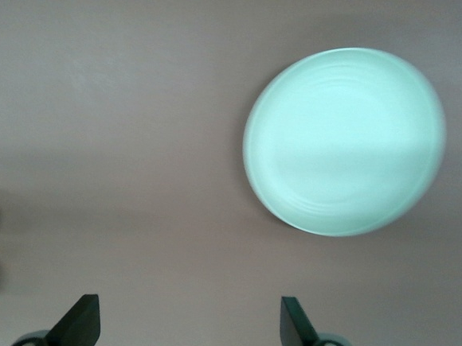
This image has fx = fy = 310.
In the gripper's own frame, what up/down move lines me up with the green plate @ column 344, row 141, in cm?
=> up 9.5
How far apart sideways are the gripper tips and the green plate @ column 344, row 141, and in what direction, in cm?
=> right 17.8
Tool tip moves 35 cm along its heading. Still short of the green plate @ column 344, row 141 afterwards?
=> No
